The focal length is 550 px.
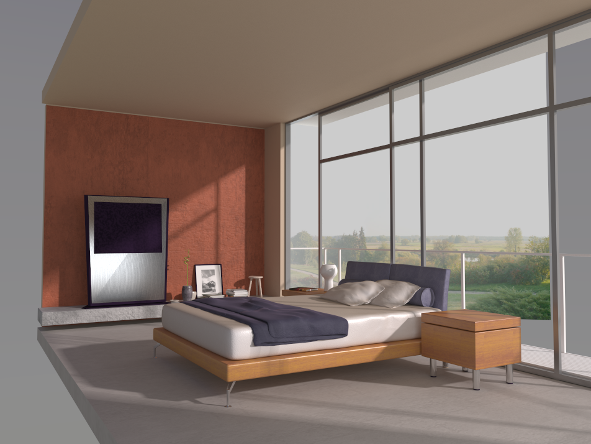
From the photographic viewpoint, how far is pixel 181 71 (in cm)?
632

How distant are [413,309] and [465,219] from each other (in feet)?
68.3

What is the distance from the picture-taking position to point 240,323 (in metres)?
4.38

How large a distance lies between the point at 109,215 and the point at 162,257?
975 millimetres

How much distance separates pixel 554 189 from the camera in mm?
4864

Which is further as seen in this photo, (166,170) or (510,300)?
(510,300)

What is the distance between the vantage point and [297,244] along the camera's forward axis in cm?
2615

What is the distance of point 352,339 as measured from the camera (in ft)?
15.5

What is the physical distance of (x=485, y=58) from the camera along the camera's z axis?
5611mm

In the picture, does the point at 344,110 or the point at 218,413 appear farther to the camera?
the point at 344,110

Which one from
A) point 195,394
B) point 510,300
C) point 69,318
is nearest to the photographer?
point 195,394

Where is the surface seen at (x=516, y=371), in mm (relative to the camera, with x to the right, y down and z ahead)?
(2060, 1393, 5145)

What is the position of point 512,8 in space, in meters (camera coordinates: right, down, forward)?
(1.81, -1.78, 4.57)

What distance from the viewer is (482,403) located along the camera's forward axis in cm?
414

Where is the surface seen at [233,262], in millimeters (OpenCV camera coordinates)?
(-1036, 672, 9254)

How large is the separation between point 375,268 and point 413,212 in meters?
19.5

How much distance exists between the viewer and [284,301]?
5903 mm

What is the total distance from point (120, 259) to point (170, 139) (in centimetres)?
210

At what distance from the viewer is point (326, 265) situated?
7.00 meters

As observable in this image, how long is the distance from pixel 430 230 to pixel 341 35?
20873 millimetres

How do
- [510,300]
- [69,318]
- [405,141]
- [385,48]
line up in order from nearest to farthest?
[385,48]
[405,141]
[69,318]
[510,300]

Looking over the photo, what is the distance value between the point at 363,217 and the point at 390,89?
748 inches

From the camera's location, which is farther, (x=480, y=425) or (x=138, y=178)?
(x=138, y=178)
